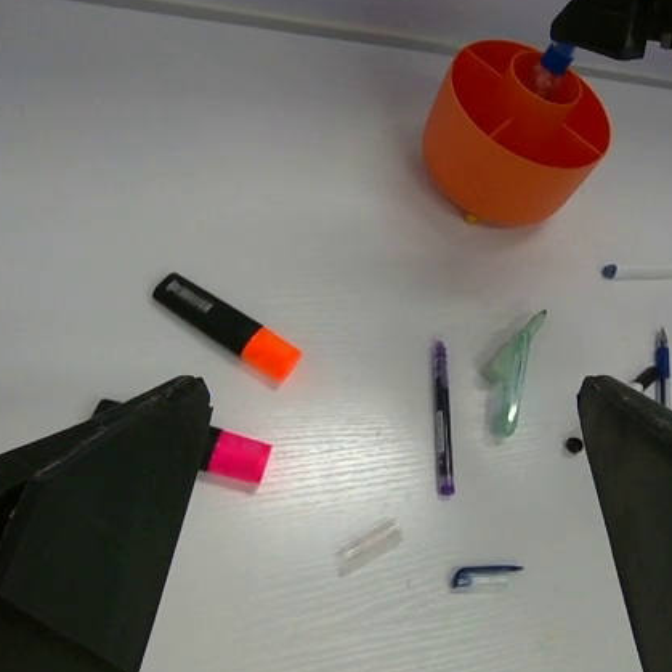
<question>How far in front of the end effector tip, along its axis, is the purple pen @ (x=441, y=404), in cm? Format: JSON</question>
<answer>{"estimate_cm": 15.1}</answer>
